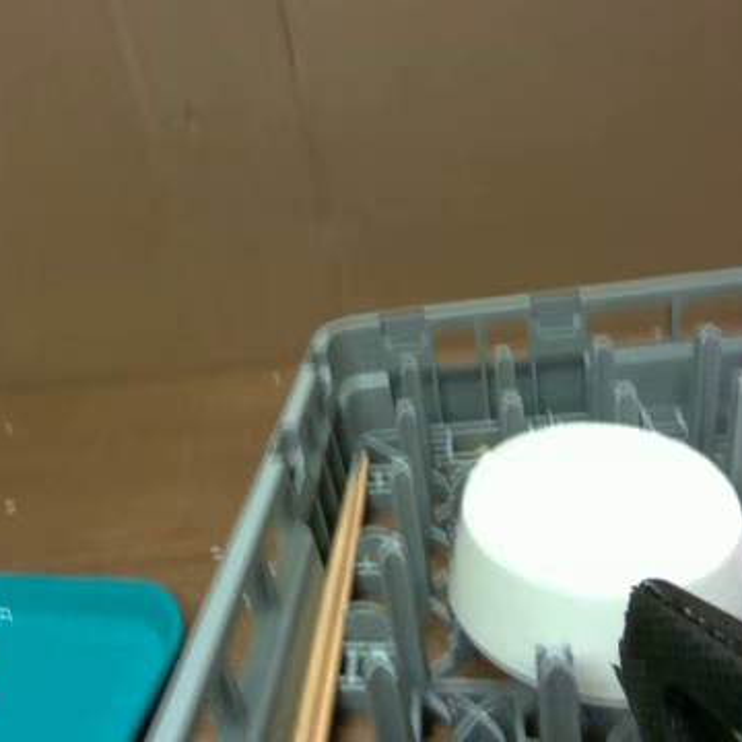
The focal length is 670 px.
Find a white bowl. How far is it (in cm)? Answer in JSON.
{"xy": [598, 541], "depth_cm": 23.1}
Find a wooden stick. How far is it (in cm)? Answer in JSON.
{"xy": [330, 600], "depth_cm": 32.4}
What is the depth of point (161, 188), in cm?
61.7
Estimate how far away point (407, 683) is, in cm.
27.5
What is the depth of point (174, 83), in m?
0.57
